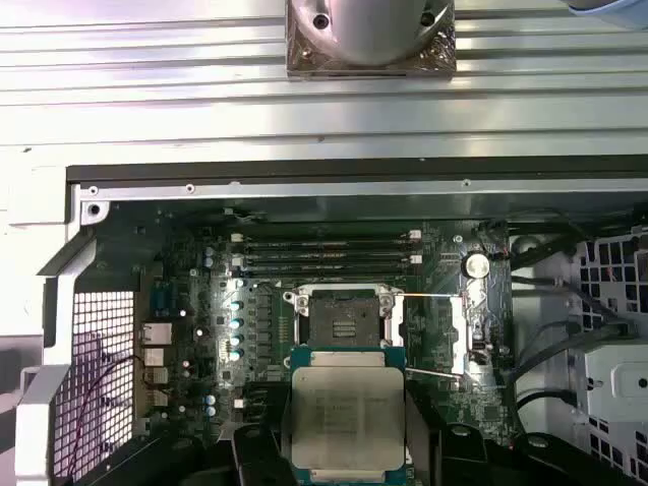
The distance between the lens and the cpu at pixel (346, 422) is 150 mm.
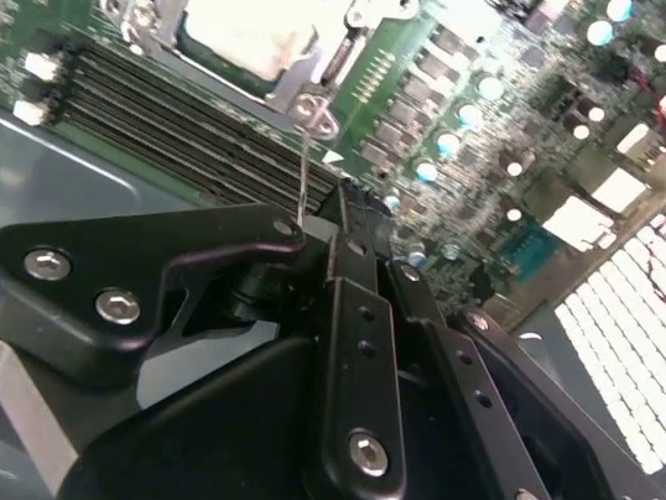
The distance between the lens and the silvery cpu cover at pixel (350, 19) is 178 mm.
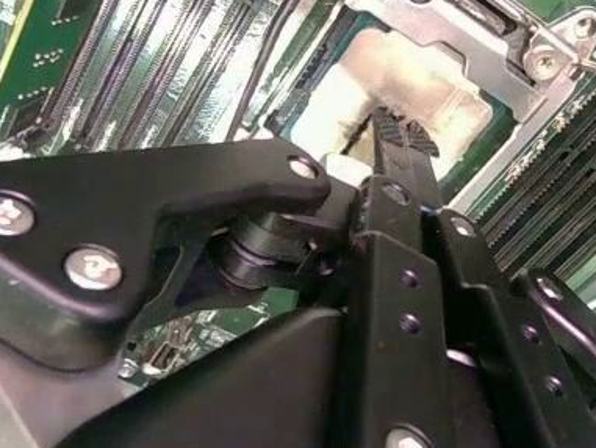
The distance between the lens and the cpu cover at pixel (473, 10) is 144 mm.
